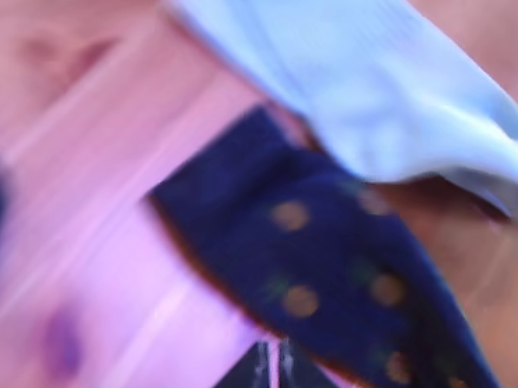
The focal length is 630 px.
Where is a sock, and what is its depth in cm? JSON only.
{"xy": [288, 0], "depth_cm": 32.5}
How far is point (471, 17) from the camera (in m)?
0.386
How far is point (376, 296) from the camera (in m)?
0.285
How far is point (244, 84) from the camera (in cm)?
32.0
